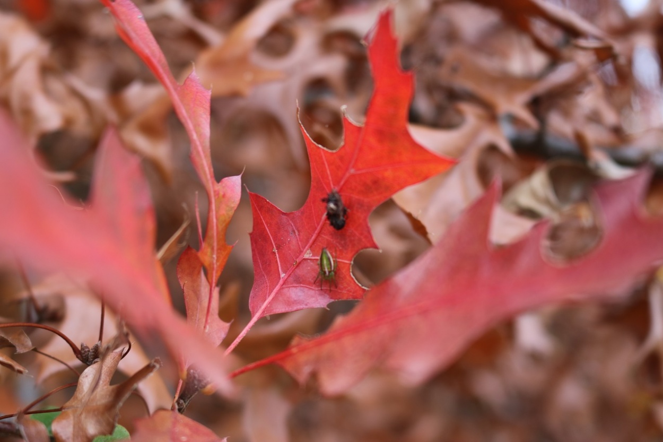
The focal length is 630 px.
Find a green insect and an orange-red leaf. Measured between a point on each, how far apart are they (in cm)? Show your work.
Green insect: at (326, 268), depth: about 11.7 cm
Orange-red leaf: at (199, 299), depth: about 11.6 cm
Difference in the image plane: about 2.4 cm
Depth difference = 11.7 - 11.6 = 0.1 cm
Straight-line distance = sqrt(difference in the image plane^2 + depth difference^2) = sqrt(2.4^2 + 0.1^2) = 2.4 cm
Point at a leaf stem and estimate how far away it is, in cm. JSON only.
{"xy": [47, 396], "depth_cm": 11.5}
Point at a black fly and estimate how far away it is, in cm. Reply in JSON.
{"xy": [336, 209], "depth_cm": 11.6}
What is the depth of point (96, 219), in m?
0.083
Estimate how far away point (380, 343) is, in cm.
9.4
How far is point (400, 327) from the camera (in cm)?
9.3
